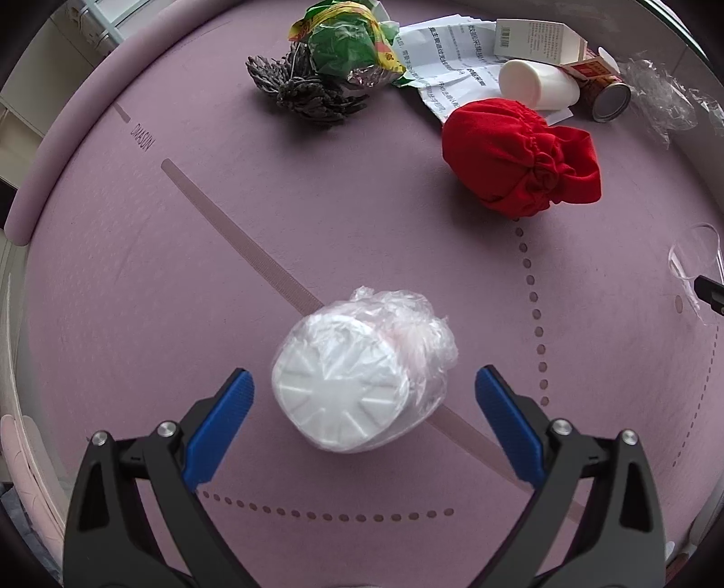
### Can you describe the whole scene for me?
A gripper with two blue-padded fingers is over a purple-pink surface, with a round white item wrapped in clear plastic between its fingers. Further back are a red cloth pouch, a dark grey object with a ruffled look, a green and yellow wrapper, printed papers, a small box, a white cylinder and a can. Some crumpled clear plastic lies at the right, and dotted lines and a long stripe mark the surface.

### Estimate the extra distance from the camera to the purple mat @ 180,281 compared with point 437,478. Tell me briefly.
Something like 1.9 inches.

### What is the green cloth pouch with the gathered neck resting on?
The pouch is red, and it's on the purple-pink surface.

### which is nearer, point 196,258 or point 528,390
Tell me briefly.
I'd say point 528,390.

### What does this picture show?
It shows a two-fingered gripper above a purple-pink surface holding a plastic-wrapped white item and an assortment of other objects.

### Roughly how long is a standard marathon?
About 42 kilometres, or 26 miles.

